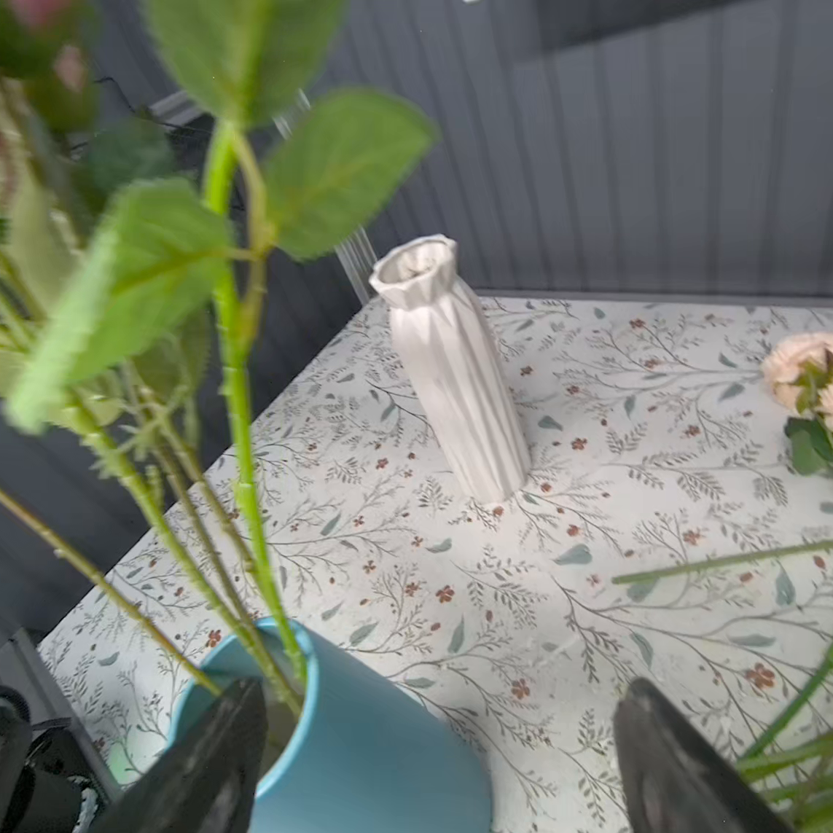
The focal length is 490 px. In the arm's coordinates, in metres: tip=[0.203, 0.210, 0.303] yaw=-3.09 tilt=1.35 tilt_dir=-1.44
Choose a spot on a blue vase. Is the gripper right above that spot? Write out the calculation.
Blue vase: at (373, 756)
Going straight down, the gripper lands: below the image
Error right in the image ~ -0.075 m
Error up in the image ~ 0.039 m
Image right, in the arm's axes = (cos(yaw), sin(yaw)) = (cos(-3.09), sin(-3.09)) = (-0.999, -0.052)
Image up, in the arm's axes = (-sin(yaw), cos(yaw)) = (0.052, -0.999)
Move = error right * image right + error up * image up = -0.075 * (-0.999, -0.052) + 0.039 * (0.052, -0.999) = (0.077, -0.035) m
Goal = tip + move = (0.203, 0.210) + (0.077, -0.035) = (0.280, 0.175) m
Distance to move = sqrt(0.077**2 + (-0.035)**2) = 0.085 m
Lined up (within 0.02 m)? 0.085 >= 0.02, so no
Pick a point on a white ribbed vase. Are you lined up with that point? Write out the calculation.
White ribbed vase: at (457, 380)
Going straight down, the gripper lands: below the image
Error right in the image ~ -0.028 m
Error up in the image ~ 0.293 m
Image right, in the arm's axes = (cos(yaw), sin(yaw)) = (cos(-3.09), sin(-3.09)) = (-0.999, -0.052)
Image up, in the arm's axes = (-sin(yaw), cos(yaw)) = (0.052, -0.999)
Move = error right * image right + error up * image up = -0.028 * (-0.999, -0.052) + 0.293 * (0.052, -0.999) = (0.043, -0.291) m
Goal = tip + move = (0.203, 0.210) + (0.043, -0.291) = (0.246, -0.081) m
Distance to move = sqrt(0.043**2 + (-0.291)**2) = 0.294 m
Lined up (within 0.02 m)? 0.294 >= 0.02, so no
